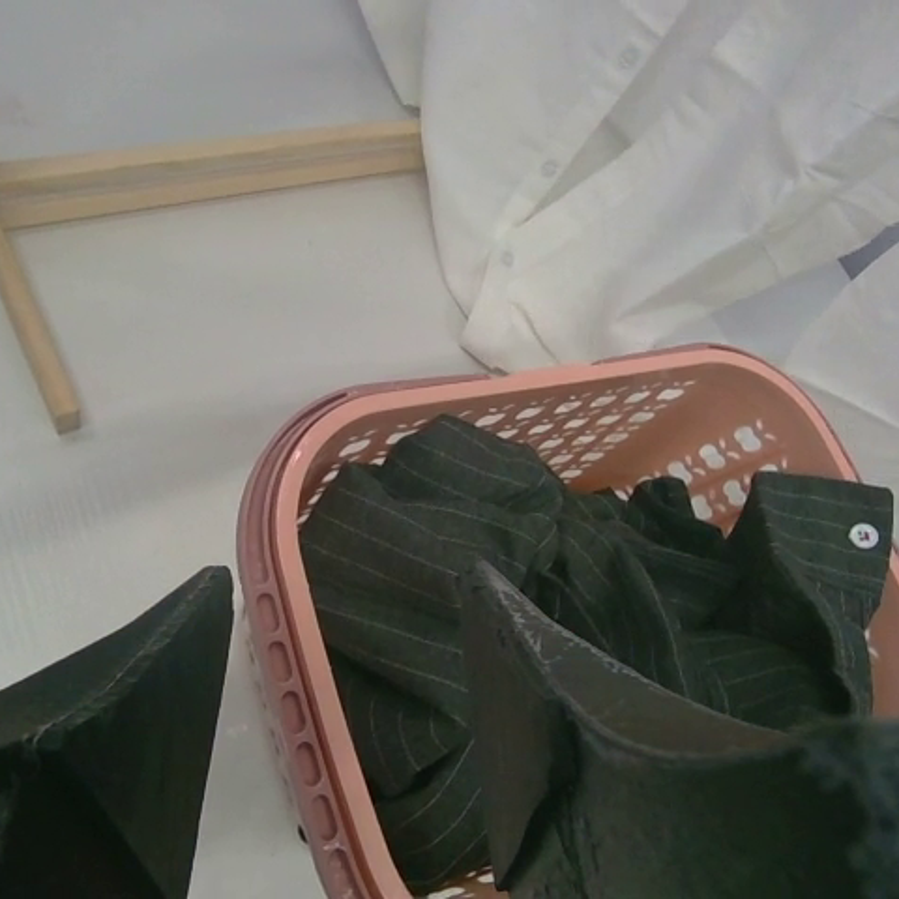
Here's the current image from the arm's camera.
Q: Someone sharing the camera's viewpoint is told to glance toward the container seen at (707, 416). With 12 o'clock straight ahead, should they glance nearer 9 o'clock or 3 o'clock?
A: 3 o'clock
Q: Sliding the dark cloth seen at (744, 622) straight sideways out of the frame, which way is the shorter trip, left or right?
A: right
